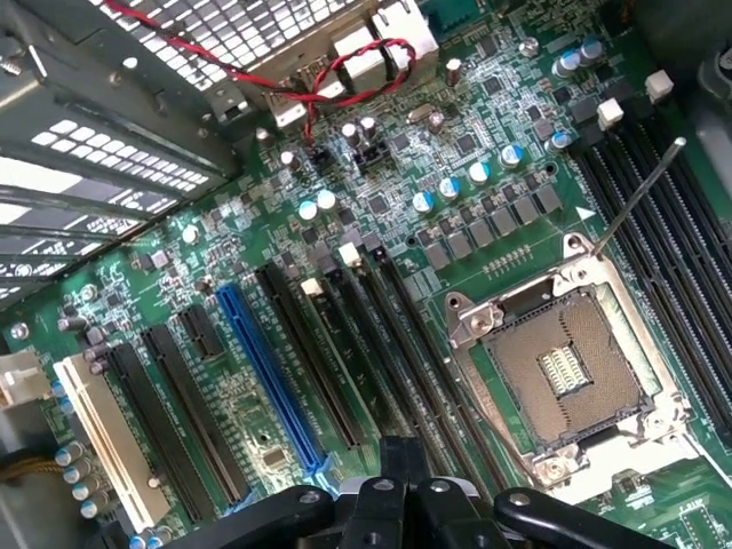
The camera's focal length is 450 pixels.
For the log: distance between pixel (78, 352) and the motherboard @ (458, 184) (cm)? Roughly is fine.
20 cm or so.
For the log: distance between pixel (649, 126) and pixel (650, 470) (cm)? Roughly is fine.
14 cm or so.
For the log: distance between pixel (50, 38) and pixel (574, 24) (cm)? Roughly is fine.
19 cm or so.
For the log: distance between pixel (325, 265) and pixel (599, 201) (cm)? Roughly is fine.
12 cm or so.
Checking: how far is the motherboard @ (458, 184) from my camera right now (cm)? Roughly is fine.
Around 19 cm.
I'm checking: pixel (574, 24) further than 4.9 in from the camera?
yes
